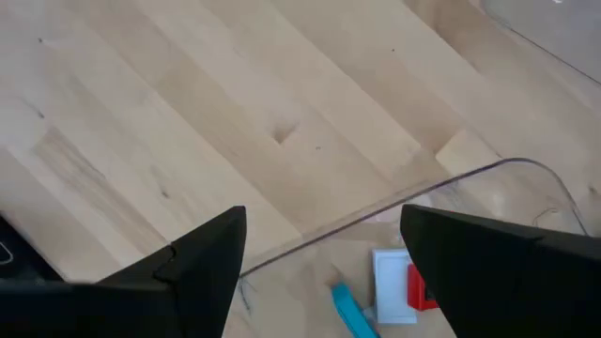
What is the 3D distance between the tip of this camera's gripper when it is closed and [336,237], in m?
0.187

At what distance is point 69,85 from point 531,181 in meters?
0.460

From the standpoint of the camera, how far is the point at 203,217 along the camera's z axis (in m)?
0.291

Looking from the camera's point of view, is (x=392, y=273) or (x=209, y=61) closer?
(x=392, y=273)

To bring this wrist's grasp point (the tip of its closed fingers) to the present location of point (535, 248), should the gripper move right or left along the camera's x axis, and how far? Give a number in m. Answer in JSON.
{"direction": "right", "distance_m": 0.037}

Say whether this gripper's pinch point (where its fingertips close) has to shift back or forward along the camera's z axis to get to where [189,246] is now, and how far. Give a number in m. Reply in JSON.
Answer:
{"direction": "back", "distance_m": 0.035}

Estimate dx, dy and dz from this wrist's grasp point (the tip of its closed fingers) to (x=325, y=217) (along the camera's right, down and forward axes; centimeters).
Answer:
(1.4, 2.8, 18.2)

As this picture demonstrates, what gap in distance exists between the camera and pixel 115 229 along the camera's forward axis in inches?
11.44

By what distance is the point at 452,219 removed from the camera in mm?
83

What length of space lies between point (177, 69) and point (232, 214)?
251 mm

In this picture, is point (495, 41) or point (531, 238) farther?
point (495, 41)

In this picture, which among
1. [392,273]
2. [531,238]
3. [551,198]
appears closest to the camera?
[531,238]

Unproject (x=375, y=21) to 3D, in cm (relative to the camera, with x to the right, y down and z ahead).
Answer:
(7.6, -14.6, 30.4)

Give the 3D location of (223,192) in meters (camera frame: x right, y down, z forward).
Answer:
(-0.072, 0.023, 0.292)

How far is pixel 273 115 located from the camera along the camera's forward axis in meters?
0.297

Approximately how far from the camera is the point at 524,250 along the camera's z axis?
0.063 meters

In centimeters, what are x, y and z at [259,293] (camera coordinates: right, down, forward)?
(-3.7, 11.7, 28.6)

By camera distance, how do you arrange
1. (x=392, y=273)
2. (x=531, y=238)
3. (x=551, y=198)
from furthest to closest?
(x=551, y=198)
(x=392, y=273)
(x=531, y=238)

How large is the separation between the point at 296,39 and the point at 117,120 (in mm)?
192

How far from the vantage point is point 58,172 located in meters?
0.294

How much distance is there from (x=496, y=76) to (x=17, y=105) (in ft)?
1.548

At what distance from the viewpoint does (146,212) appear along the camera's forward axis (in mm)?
291

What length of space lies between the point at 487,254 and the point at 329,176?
8.96 inches

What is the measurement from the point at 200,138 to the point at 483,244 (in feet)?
0.882

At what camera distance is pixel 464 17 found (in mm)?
304

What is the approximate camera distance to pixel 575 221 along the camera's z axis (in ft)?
0.951

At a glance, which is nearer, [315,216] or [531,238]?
[531,238]
